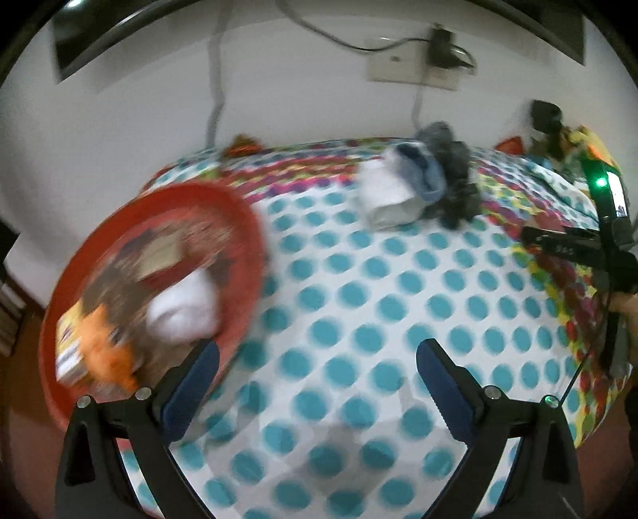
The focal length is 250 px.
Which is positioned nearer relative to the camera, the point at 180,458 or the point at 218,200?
the point at 180,458

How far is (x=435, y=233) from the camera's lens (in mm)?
244

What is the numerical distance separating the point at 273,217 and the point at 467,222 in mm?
232

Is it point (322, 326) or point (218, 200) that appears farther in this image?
point (218, 200)

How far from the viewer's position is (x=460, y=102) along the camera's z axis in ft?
1.067

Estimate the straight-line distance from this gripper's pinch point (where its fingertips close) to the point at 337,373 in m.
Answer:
0.054

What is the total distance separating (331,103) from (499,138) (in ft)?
1.244

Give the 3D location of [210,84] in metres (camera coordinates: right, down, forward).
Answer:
(-0.182, -0.314, 0.296)

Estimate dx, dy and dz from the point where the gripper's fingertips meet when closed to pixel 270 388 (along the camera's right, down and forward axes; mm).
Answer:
(-34, 50, 30)

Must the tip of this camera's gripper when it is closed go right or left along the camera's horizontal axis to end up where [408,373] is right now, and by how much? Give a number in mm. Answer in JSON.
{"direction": "right", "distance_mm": 66}

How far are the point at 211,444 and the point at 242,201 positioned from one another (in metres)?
0.222

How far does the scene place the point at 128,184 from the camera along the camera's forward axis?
416 mm

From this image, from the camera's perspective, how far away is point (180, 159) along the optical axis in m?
0.364

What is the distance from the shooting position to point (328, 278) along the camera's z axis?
217 millimetres

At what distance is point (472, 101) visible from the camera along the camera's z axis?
0.319m

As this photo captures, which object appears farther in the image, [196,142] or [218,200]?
[196,142]

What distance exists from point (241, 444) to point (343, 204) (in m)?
0.260

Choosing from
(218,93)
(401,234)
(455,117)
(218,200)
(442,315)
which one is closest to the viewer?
(442,315)

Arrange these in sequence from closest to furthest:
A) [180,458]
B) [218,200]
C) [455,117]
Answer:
[180,458]
[218,200]
[455,117]

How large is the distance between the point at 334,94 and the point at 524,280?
389mm

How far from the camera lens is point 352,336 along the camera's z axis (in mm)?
182

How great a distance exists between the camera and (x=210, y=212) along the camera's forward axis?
291mm

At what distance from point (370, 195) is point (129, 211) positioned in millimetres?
338

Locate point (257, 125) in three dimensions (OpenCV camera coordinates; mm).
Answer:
(-107, -258, 372)

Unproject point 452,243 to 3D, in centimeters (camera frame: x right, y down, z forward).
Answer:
(14.3, -2.9, 23.3)

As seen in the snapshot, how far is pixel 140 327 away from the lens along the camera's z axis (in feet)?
0.637

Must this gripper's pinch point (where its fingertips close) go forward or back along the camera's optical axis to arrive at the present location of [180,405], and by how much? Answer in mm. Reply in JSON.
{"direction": "back", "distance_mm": 66}
